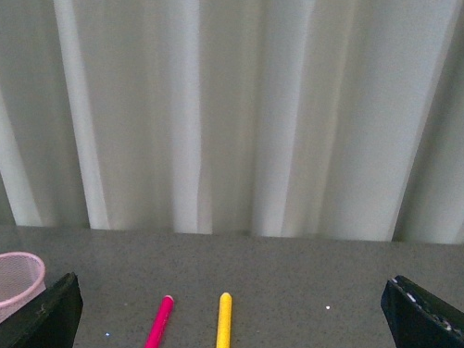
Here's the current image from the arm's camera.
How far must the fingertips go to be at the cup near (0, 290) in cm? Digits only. 40.7
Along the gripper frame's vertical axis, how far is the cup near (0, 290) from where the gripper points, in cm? down: 23.0
